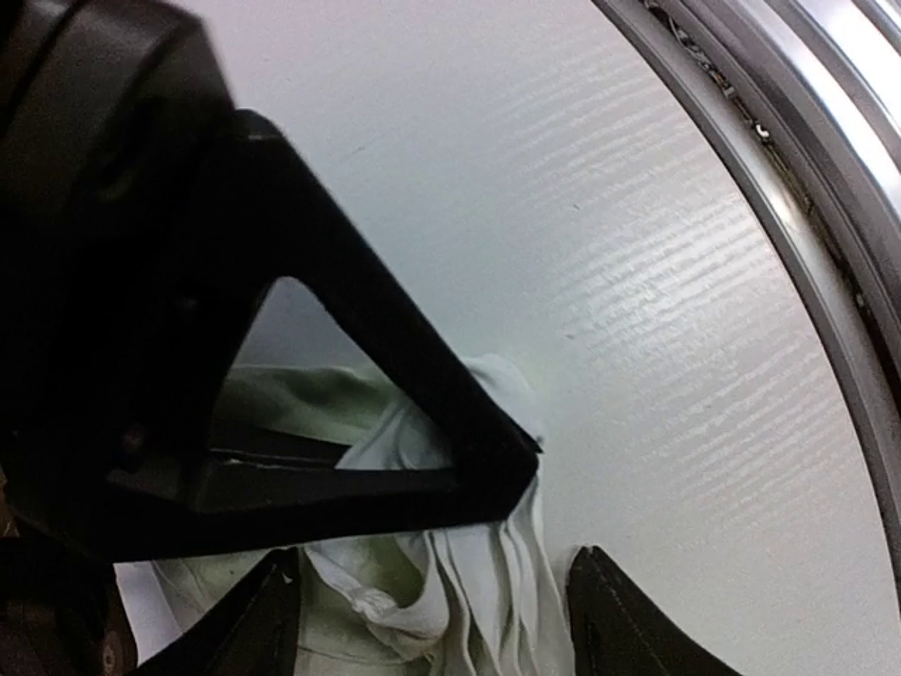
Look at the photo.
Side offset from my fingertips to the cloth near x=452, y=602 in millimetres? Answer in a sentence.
The horizontal offset in the image from the tool tip to the cloth near x=452, y=602 is 4 mm right.
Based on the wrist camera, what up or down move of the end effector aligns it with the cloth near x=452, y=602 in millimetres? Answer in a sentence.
Aligning the fingers with the cloth near x=452, y=602, as seen in the wrist camera, takes a vertical move of 9 mm down.
